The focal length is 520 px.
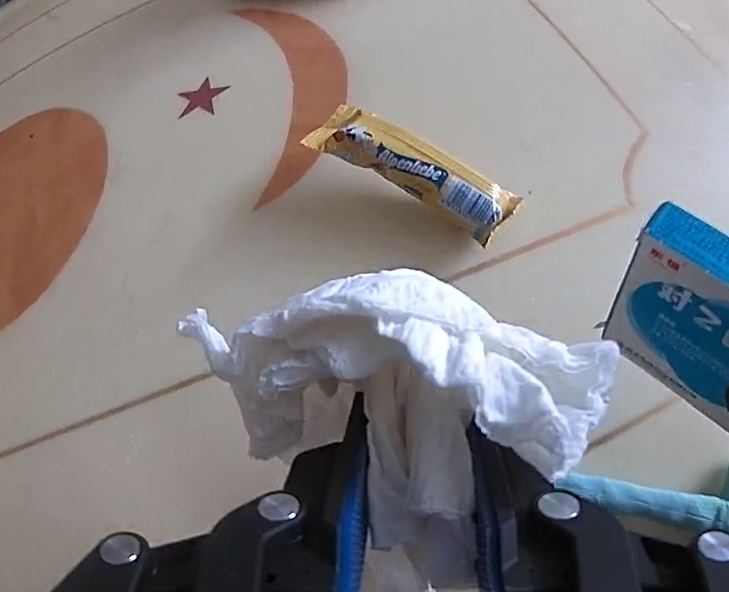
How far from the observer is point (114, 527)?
0.721ft

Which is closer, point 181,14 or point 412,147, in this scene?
point 412,147

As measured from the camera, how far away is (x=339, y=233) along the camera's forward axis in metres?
0.267

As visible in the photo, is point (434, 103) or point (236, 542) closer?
point (236, 542)

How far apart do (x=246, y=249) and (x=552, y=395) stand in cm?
20.7

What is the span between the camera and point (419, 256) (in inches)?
10.06

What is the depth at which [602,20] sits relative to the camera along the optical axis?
314 millimetres

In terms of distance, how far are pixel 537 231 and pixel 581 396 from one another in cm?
17.4

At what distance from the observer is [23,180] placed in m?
0.323

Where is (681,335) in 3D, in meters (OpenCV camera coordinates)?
(0.097, 0.013, 0.140)

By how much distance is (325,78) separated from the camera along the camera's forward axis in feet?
1.033

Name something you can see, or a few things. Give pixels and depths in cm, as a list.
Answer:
- orange crescent inlay (310, 93): 31.1 cm
- teal plush starfish (718, 500): 17.6 cm
- yellow candy wrapper (421, 173): 23.9 cm
- table (590, 59): 29.9 cm

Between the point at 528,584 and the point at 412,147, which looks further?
the point at 412,147

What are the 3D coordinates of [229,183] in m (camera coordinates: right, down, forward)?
(-0.078, -0.064, 0.289)

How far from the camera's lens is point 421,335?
9.2 centimetres

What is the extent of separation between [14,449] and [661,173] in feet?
1.323

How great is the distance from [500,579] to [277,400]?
0.191ft

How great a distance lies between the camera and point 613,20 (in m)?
0.313
